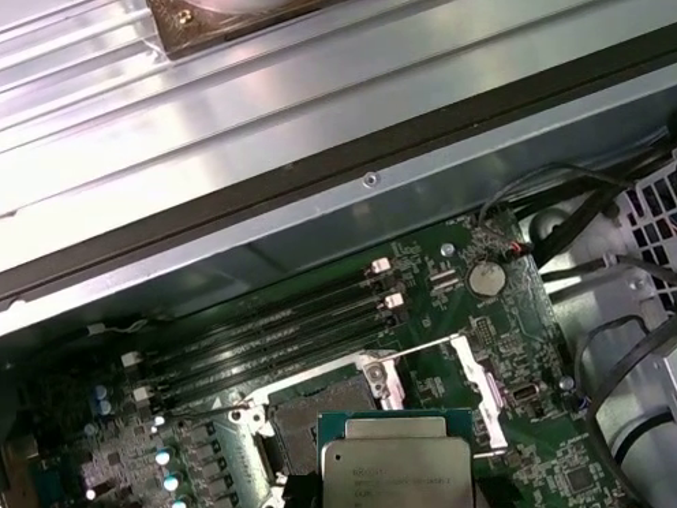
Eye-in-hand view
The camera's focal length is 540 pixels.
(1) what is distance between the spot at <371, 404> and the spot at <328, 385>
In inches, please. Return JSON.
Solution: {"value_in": 1.1}
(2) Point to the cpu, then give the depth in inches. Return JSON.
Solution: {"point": [393, 504], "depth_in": 5.7}
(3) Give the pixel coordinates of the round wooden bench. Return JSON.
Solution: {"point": null}
